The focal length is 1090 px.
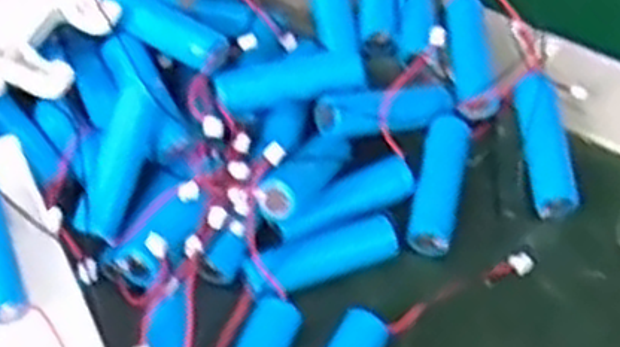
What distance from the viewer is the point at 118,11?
0.358 metres

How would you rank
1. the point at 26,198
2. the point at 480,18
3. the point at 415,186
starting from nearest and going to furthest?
1. the point at 26,198
2. the point at 415,186
3. the point at 480,18

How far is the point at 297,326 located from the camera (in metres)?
0.332

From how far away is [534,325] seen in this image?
1.142ft

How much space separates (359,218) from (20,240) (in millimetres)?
108

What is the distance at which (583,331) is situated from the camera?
0.348 m

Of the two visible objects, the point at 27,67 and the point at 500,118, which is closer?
the point at 27,67

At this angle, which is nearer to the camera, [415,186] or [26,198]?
[26,198]

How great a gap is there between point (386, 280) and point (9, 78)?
14.0 cm

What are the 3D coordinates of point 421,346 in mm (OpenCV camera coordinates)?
(35, 54, 338)

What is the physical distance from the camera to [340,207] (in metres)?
0.351

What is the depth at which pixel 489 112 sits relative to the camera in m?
0.382

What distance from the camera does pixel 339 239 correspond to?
0.348 metres

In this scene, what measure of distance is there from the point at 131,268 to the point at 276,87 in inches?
3.35

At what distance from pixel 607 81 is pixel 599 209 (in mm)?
55

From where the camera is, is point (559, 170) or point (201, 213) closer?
point (201, 213)

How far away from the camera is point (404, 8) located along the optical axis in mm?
407

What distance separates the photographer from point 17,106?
0.359 m

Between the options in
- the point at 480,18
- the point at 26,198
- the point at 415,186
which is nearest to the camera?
the point at 26,198

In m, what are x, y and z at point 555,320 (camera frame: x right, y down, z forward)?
(0.078, 0.047, 0.349)

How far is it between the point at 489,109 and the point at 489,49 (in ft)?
0.120

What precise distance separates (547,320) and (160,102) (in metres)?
0.142

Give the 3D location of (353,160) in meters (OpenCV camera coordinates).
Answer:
(0.015, -0.004, 0.367)
